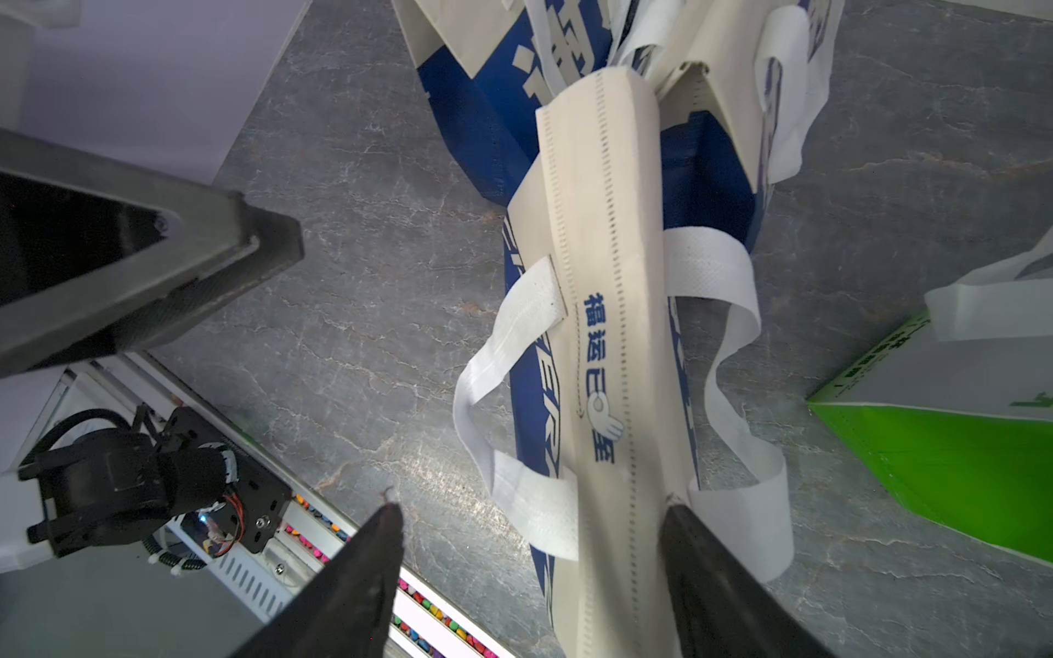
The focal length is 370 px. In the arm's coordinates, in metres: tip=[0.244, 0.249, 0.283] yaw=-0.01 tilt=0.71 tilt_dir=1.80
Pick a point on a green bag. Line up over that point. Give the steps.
Green bag: at (939, 455)
Going straight down, the gripper lands at: (589, 443)
Error right in the image ≈ 0.207 m
Error up in the image ≈ 0.004 m
Image right, in the arm's axes = (cos(yaw), sin(yaw)) = (cos(-0.01), sin(-0.01)) = (1.000, -0.010)
Image up, in the arm's axes = (-sin(yaw), cos(yaw)) = (0.010, 1.000)
Move = error right × image right + error up × image up = 0.207 × (1.000, -0.010) + 0.004 × (0.010, 1.000) = (0.207, 0.002) m
Target = tip + move = (0.244, 0.249) + (0.207, 0.002) = (0.451, 0.251) m
Distance to move = √(0.207² + 0.002²) = 0.207 m
Lined up to begin with (within 0.02 m)? 0.207 ≥ 0.02, so no
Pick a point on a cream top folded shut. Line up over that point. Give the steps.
Cream top folded shut: at (604, 341)
Going straight down, the gripper lands at: (589, 443)
Error right in the image ≈ 0.021 m
Error up in the image ≈ 0.047 m
Image right, in the arm's axes = (cos(yaw), sin(yaw)) = (cos(-0.01), sin(-0.01)) = (1.000, -0.010)
Image up, in the arm's axes = (-sin(yaw), cos(yaw)) = (0.010, 1.000)
Move = error right × image right + error up × image up = 0.021 × (1.000, -0.010) + 0.047 × (0.010, 1.000) = (0.021, 0.047) m
Target = tip + move = (0.244, 0.249) + (0.021, 0.047) = (0.265, 0.296) m
Distance to move = √(0.021² + 0.047²) = 0.051 m
Lined up to begin with (within 0.02 m)? 0.051 ≥ 0.02, so no
